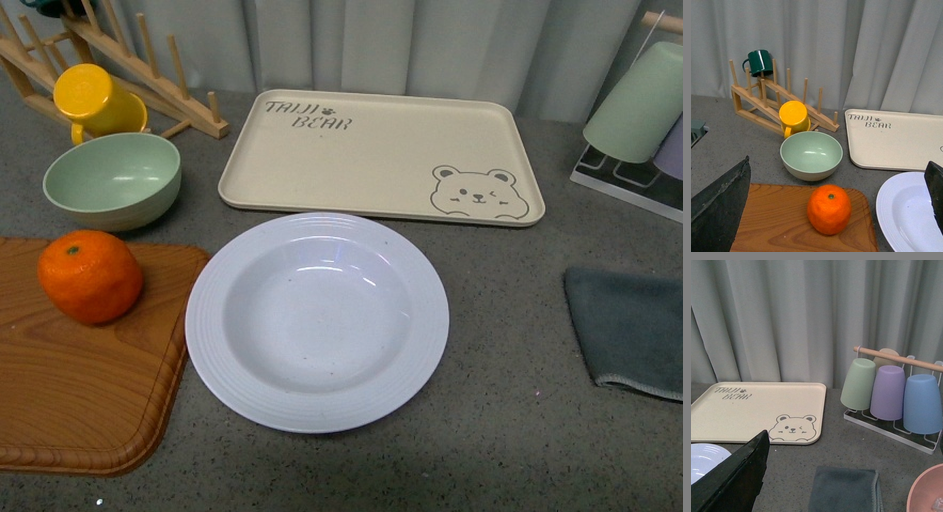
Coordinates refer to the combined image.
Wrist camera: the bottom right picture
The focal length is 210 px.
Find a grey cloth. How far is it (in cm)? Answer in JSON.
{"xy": [846, 490], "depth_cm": 36.4}
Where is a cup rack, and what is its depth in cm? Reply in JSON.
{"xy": [911, 358], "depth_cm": 45.2}
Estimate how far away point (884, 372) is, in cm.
43.0
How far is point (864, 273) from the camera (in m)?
0.525
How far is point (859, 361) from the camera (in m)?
0.470
